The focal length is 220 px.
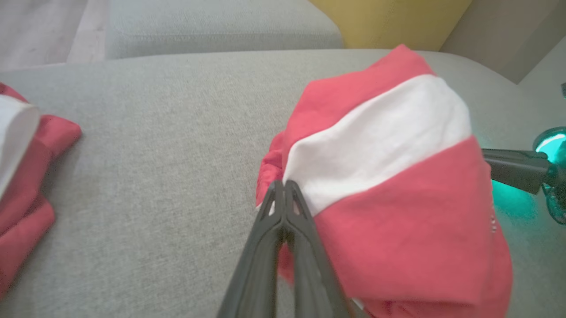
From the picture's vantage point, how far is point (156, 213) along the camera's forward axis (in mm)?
139

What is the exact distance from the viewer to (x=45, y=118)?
150mm

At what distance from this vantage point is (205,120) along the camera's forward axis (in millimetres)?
198

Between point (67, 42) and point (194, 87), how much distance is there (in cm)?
122.8

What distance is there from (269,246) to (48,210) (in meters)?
0.15

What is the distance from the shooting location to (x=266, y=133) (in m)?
0.20

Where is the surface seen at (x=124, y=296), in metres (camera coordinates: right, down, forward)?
(-0.085, 0.069, 0.112)

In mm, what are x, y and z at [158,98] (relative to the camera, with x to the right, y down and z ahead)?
(-123, -69, 210)

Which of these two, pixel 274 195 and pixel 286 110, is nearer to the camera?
pixel 274 195

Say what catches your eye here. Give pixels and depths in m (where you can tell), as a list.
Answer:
- garment [389,177]
- yellow cushion [389,22]: 0.524 m

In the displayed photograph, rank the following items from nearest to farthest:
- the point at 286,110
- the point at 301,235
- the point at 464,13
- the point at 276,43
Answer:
the point at 301,235 → the point at 286,110 → the point at 276,43 → the point at 464,13

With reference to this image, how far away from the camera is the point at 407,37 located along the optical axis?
0.56 meters

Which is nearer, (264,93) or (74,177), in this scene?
(74,177)

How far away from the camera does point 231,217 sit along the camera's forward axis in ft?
0.48

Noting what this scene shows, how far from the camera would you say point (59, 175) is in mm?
144

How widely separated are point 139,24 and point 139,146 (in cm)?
37.1

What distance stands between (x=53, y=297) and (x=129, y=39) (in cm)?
44.5

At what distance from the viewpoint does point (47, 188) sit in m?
0.14
